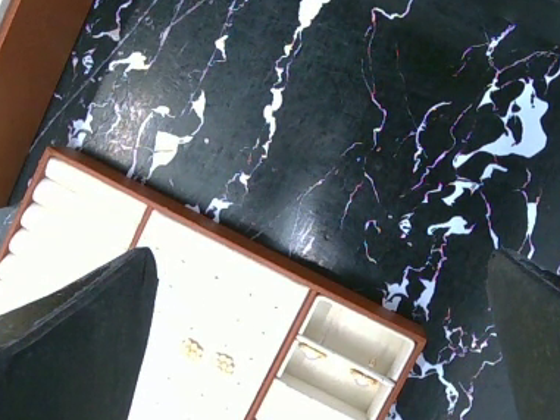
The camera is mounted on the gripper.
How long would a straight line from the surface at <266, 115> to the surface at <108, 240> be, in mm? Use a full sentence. A straight line from the surface at <266, 115> to the surface at <108, 240> would be 103 mm long.
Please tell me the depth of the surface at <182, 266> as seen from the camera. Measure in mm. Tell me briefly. The camera depth at the surface at <182, 266> is 294 mm.
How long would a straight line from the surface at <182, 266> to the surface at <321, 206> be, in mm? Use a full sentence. As the crow flies, the surface at <182, 266> to the surface at <321, 206> is 77 mm.
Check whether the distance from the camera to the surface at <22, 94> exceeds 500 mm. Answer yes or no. no
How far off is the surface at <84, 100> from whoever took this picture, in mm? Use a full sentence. The picture puts the surface at <84, 100> at a depth of 316 mm.
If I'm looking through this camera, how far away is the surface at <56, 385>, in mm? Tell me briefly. The surface at <56, 385> is at a depth of 99 mm.
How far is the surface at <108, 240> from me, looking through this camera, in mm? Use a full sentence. In camera coordinates, the surface at <108, 240> has a depth of 301 mm.
